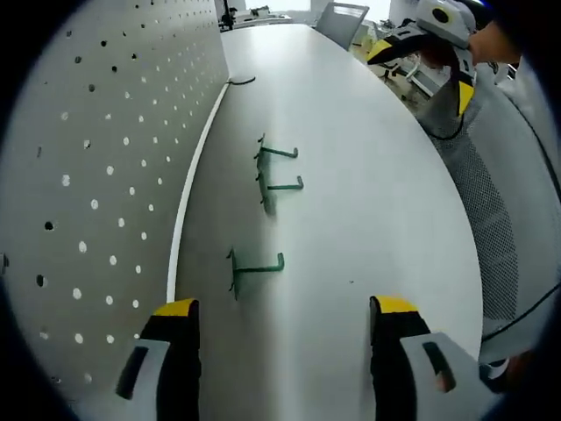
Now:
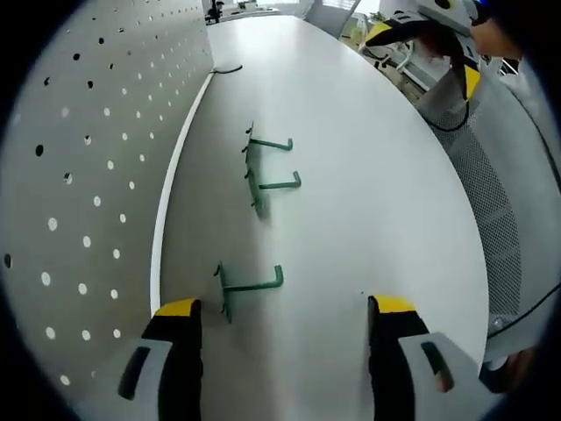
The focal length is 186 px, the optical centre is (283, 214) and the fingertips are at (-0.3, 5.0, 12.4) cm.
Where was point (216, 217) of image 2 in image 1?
[230, 212]
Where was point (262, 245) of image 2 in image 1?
[268, 237]
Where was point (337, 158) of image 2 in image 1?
[338, 164]
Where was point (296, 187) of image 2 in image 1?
[300, 189]
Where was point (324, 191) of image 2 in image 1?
[326, 193]
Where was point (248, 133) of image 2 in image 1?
[260, 142]
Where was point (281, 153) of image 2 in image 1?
[288, 160]
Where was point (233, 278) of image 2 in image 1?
[242, 261]
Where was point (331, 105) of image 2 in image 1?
[336, 117]
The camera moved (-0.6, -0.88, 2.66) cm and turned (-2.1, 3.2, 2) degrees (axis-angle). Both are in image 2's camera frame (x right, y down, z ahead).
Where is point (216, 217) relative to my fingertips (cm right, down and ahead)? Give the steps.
Match in image 1: (230, 212)
Lens distortion: small
Without the rotation = (230, 212) rotated by (2.1, -3.2, -2) degrees = (218, 207)
Shift in y = 207 - 217 = -10 px
Pixels from centre = 207 - 214 = -7 px
Depth = (focal length * move down - pixels from centre * move ahead) / shift = (186 * (-0.88) - (-7) * 2.66) / (-10) = (-163.68 - (-18.62)) / (-10) = -145.06 / (-10) = 14.5 cm
Right of the camera ~ -5.4 cm
Down from the camera ~ 0.3 cm
From the fingertips = (right, down, depth) - fingertips = (-5.4, 0.3, 14.5) - (-0.3, 5.0, 12.4) = (-5.1, -4.7, 2.1) cm
Would the fingertips close on that exact spot? no
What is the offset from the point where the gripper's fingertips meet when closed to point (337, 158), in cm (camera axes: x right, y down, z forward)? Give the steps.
Match in image 1: (338, 164)
Lens distortion: too large to triangulate
Depth by eye ~ 16.7 cm
Right of the camera ~ 5.2 cm
Down from the camera ~ -5.4 cm
From the fingertips = (right, down, depth) - fingertips = (5.2, -5.4, 16.7) - (-0.3, 5.0, 12.4) = (5.5, -10.4, 4.3) cm
Would the fingertips close on that exact spot? no
